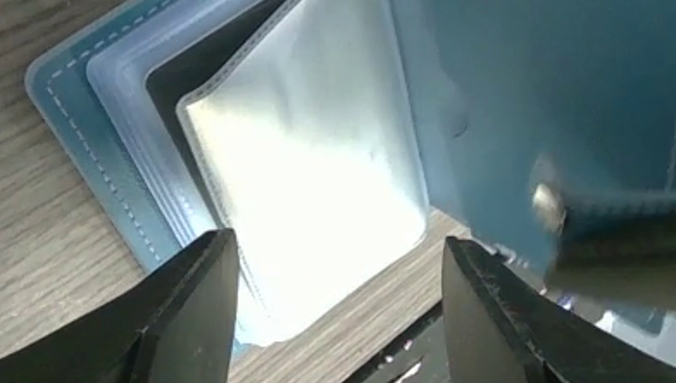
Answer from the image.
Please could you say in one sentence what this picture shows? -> The picture shows a gripper's two dark fingers over an open blue wallet-like item with clear plastic sleeves on a wood-grain surface.
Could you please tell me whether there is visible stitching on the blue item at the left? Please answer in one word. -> Yes
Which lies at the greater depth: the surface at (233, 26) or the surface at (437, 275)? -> the surface at (437, 275)
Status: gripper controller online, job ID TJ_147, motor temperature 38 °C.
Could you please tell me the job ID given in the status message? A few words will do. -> The job ID is TJ_147.
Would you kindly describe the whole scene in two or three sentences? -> A blue wallet-like item with stitched edges lies open on a wood-grain surface, with clear plastic sleeves inside, one of which reflects a bright glare. Two dark gripper fingers reach in from the bottom of the view. On the right, a blue flap with a shiny metallic spot is raised close to the camera, and some dark and cluttered items can be seen near the bottom.
